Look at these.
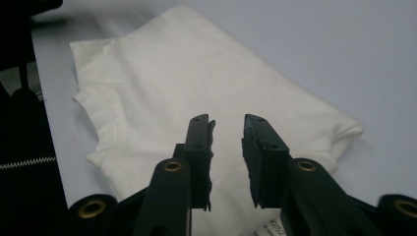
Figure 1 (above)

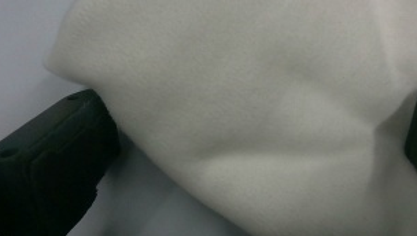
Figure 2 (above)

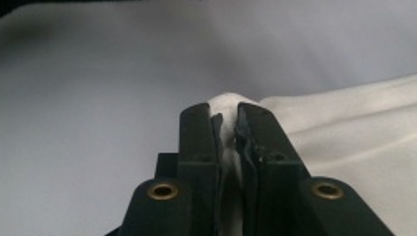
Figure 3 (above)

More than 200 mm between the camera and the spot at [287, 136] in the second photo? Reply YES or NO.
NO.
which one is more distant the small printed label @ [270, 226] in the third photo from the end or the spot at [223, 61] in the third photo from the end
The spot at [223, 61] in the third photo from the end.
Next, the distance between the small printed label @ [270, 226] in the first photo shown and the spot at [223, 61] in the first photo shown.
174 mm.
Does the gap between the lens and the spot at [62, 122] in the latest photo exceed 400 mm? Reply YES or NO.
NO.
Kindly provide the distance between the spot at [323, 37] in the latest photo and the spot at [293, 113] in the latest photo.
69 mm.
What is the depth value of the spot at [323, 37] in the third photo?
230 mm.
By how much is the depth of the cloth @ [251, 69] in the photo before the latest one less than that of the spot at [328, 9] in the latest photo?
170 mm.
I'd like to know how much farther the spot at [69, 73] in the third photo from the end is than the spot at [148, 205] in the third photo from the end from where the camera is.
206 mm.
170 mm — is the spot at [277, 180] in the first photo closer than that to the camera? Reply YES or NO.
YES.
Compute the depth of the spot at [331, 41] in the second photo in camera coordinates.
81 mm.
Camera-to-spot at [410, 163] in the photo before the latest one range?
80 mm.
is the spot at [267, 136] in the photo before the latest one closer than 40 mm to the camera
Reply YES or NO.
NO.
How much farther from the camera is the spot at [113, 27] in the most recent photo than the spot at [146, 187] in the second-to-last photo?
133 mm.
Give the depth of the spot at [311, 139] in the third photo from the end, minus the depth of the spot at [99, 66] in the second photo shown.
101 mm.
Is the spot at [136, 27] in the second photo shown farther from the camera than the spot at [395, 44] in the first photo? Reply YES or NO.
NO.
